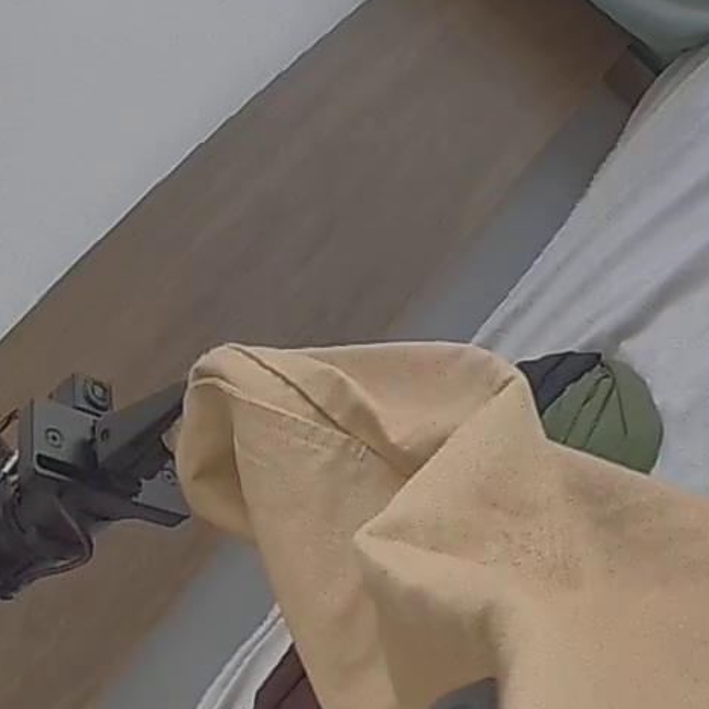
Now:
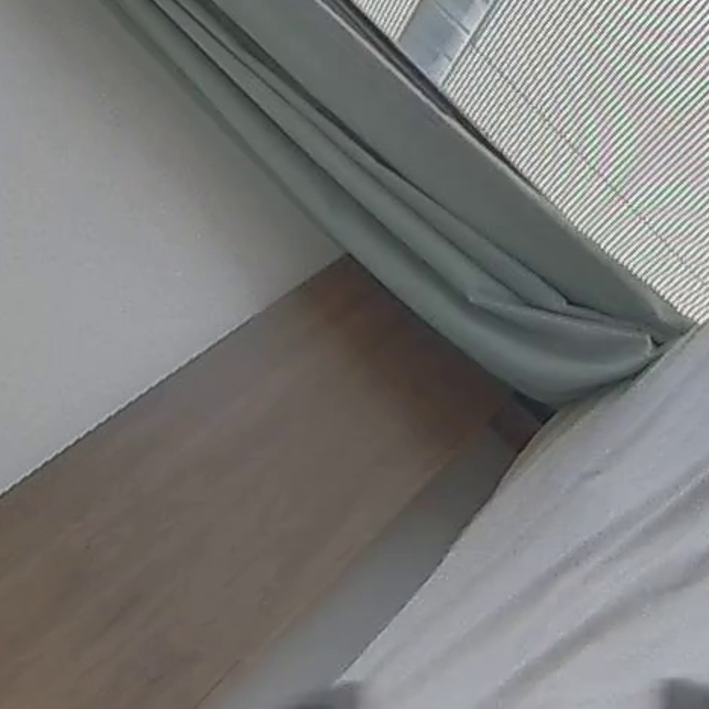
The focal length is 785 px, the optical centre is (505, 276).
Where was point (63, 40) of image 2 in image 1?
out of view
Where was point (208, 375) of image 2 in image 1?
[363, 32]
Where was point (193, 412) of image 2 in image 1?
[355, 64]
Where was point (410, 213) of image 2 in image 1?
out of view
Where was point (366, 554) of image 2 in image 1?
[519, 185]
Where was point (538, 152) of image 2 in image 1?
out of view
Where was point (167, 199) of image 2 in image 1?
out of view
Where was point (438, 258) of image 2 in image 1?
out of view
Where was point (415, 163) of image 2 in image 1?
out of view
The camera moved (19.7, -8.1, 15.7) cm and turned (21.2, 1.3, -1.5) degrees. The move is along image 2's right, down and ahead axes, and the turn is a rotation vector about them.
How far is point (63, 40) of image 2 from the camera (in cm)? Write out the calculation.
In image 1: out of view, so can't triangulate
Depth ≈ 140.7 cm
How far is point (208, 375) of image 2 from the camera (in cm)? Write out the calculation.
In image 1: (363, 32)
Lens distortion: too large to triangulate
Depth ≈ 116.3 cm
